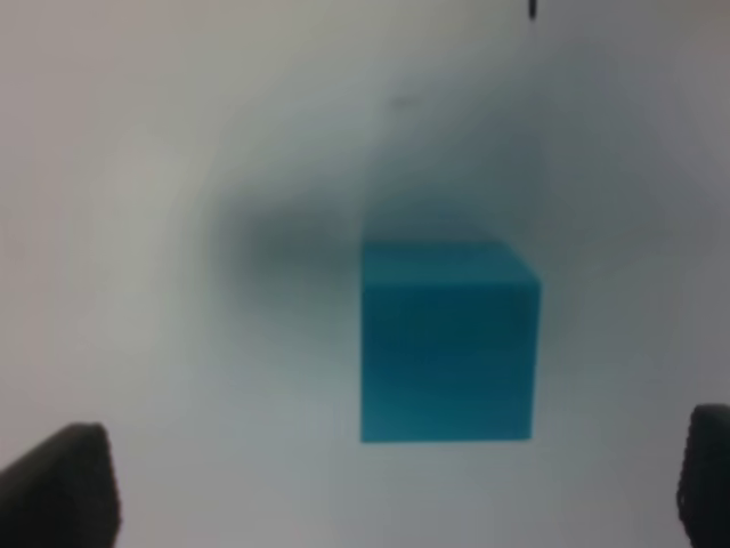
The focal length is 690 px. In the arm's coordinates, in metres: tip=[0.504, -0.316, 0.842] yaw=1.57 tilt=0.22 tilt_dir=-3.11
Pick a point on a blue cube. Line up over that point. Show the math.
Blue cube: pixel (452, 308)
Spot straight below the gripper: (372, 366)
Gap right in the image ≈ 0.018 m
Gap up in the image ≈ 0.014 m
Image right, in the arm's axes = (cos(yaw), sin(yaw)) = (cos(1.57), sin(1.57)) = (0.001, 1.000)
Image up, in the arm's axes = (-sin(yaw), cos(yaw)) = (-1.000, 0.001)
Move = gap right * image right + gap up * image up = 0.018 * (0.001, 1.000) + 0.014 * (-1.000, 0.001) = (-0.014, 0.018) m
New position = tip + move = (0.504, -0.316) + (-0.014, 0.018) = (0.490, -0.298) m
Length of the move = sqrt((-0.014)^2 + 0.018^2) = 0.023 m
Lined up to begin with (within 0.02 m)? 0.023 >= 0.02, so no
